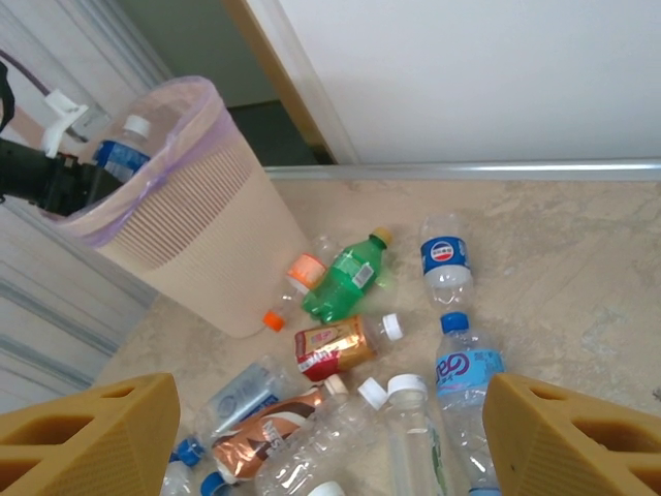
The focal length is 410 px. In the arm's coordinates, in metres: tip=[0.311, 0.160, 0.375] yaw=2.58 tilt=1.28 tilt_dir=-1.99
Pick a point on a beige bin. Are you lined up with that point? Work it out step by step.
Beige bin: pixel (200, 224)
Where the gripper would land if lowered straight down: below the picture
Error right in the picture ≈ -0.238 m
Error up in the picture ≈ 0.310 m
Picture right, in the arm's axes = (cos(yaw), sin(yaw)) = (cos(2.58), sin(2.58)) = (-0.846, 0.533)
Picture up, in the arm's axes = (-sin(yaw), cos(yaw)) = (-0.533, -0.846)
Move = error right × picture right + error up × picture up = -0.238 × (-0.846, 0.533) + 0.310 × (-0.533, -0.846) = (0.036, -0.389) m
Goal = tip + move = (0.311, 0.160) + (0.036, -0.389) = (0.347, -0.229) m
Length of the move = √(0.036² + (-0.389)²) = 0.391 m
Lined up (within 0.02 m)? 0.391 ≥ 0.02, so no
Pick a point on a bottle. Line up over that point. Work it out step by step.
Bottle: pixel (352, 274)
Where the gripper would land if lowered straight down: below the picture
Error right in the picture ≈ -0.111 m
Error up in the picture ≈ 0.310 m
Picture right, in the arm's axes = (cos(yaw), sin(yaw)) = (cos(2.58), sin(2.58)) = (-0.846, 0.533)
Picture up, in the arm's axes = (-sin(yaw), cos(yaw)) = (-0.533, -0.846)
Move = error right × picture right + error up × picture up = -0.111 × (-0.846, 0.533) + 0.310 × (-0.533, -0.846) = (-0.071, -0.321) m
Goal = tip + move = (0.311, 0.160) + (-0.071, -0.321) = (0.240, -0.161) m
Length of the move = √((-0.071)² + (-0.321)²) = 0.329 m
Lined up to begin with (within 0.02 m)? 0.329 ≥ 0.02, so no
